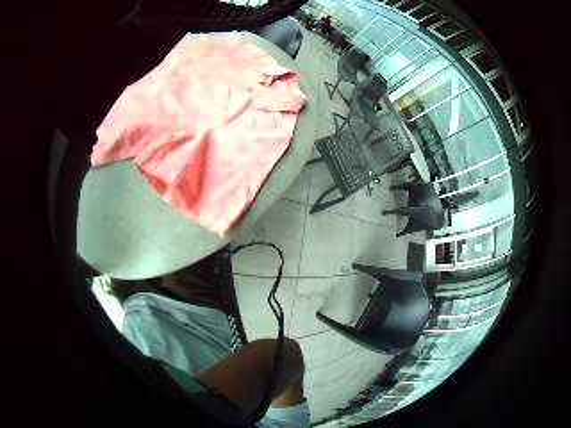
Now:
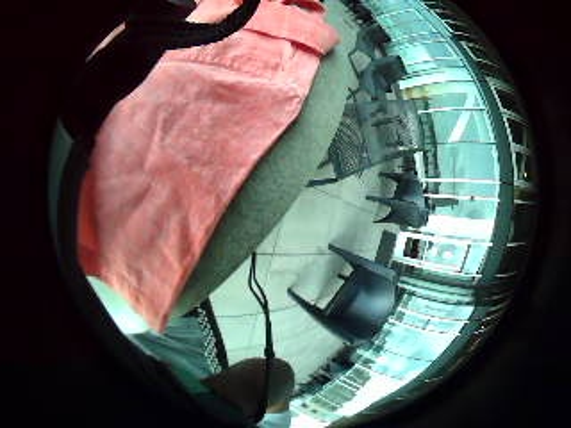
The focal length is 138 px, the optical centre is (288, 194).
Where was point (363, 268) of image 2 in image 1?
[389, 278]
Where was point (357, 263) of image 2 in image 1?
[382, 274]
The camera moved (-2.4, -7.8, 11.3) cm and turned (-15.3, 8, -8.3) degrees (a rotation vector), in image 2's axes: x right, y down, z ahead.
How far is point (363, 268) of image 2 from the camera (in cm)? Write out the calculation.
Match in image 1: (389, 278)
Lens distortion: too large to triangulate
Estimated depth ≈ 86.3 cm
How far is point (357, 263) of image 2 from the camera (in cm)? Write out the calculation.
Match in image 1: (382, 274)
Lens distortion: too large to triangulate
Estimated depth ≈ 87.2 cm
